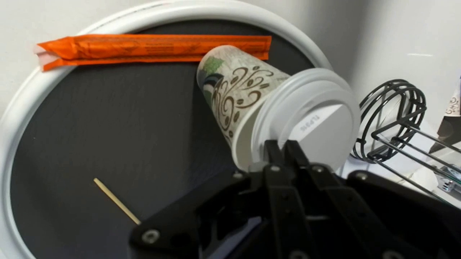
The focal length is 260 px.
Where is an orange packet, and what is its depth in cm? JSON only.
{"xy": [85, 49], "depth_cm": 21.6}
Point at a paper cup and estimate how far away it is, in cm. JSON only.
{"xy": [239, 80], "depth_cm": 20.6}
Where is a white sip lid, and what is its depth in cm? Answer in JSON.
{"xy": [309, 112], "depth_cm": 16.6}
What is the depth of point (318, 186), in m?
0.11
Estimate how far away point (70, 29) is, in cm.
23.0
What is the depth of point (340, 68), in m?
0.38
